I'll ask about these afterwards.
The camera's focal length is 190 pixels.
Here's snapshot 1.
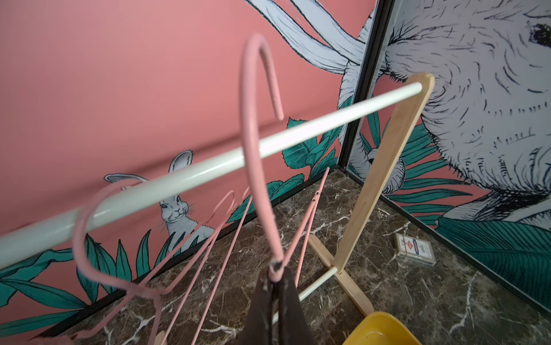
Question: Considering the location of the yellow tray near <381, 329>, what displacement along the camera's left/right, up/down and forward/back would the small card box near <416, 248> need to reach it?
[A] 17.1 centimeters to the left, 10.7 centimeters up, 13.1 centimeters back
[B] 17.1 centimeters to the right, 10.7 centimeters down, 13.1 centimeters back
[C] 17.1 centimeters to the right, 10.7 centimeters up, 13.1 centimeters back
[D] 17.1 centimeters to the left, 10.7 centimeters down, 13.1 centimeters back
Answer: [D] 17.1 centimeters to the left, 10.7 centimeters down, 13.1 centimeters back

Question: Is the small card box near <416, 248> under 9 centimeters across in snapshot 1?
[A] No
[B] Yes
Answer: [B] Yes

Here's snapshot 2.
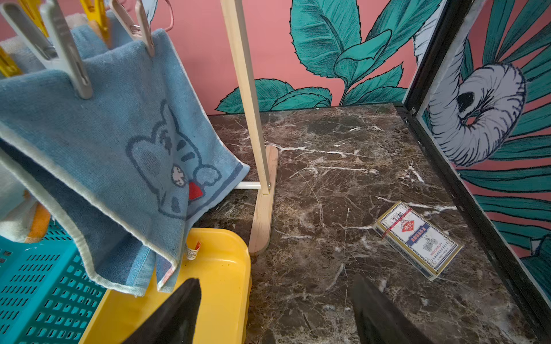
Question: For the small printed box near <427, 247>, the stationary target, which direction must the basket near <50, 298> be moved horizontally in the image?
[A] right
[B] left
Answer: [A] right

